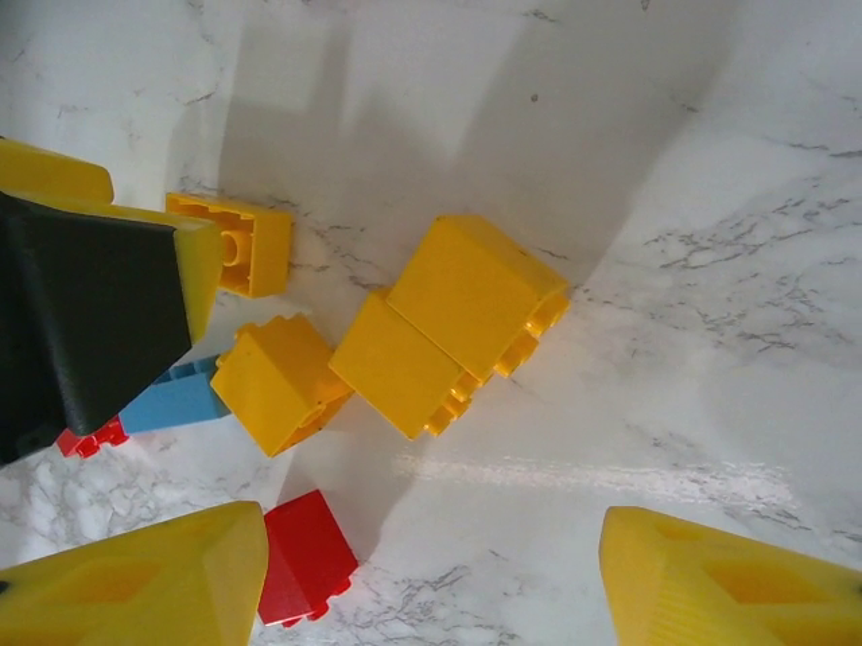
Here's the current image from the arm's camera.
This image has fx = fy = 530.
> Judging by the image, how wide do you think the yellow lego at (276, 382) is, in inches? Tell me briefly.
Somewhere near 1.7 inches.
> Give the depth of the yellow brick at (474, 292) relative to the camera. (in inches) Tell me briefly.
Somewhere near 5.8 inches.
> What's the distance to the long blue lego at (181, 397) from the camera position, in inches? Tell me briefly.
About 8.3 inches.
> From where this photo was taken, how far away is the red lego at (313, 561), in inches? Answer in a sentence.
The depth is 8.3 inches.
